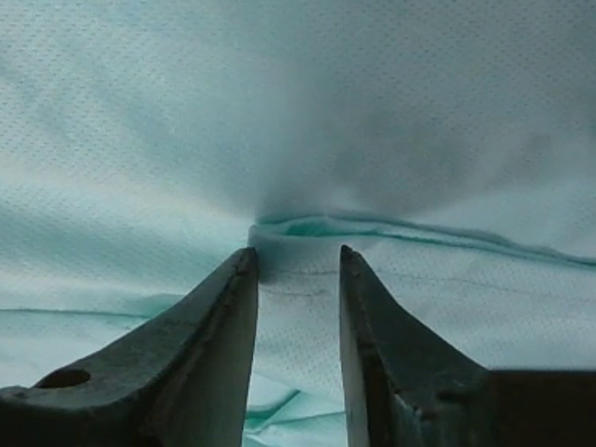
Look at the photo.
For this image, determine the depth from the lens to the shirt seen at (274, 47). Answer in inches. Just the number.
5
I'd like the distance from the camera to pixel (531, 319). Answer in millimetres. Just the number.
191
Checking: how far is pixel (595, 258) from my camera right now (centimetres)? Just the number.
18
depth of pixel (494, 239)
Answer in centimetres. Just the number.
17
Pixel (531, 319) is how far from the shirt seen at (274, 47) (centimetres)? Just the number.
12
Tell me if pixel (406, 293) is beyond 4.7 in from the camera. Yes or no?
Yes
